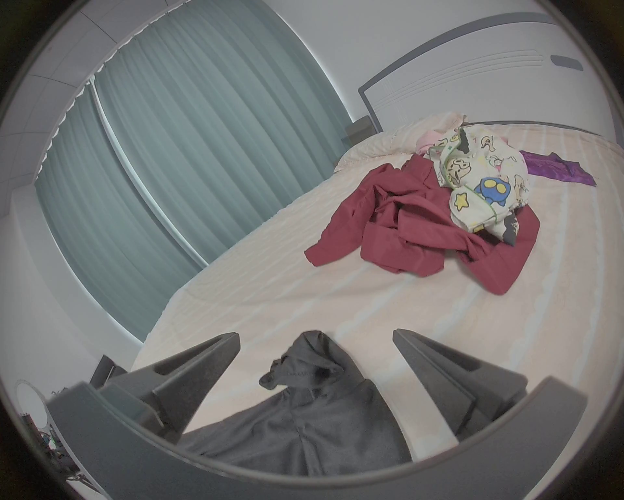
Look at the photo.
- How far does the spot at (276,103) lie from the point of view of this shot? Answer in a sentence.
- The scene depth at the spot at (276,103) is 3.5ft.
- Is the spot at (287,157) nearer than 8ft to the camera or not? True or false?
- True.
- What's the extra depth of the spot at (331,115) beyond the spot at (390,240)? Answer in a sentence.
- How much farther the spot at (331,115) is than the spot at (390,240) from the camera: 3.4ft.
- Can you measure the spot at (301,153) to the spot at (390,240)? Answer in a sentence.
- The estimated distance from the spot at (390,240) to the spot at (301,153) is 4.4ft.
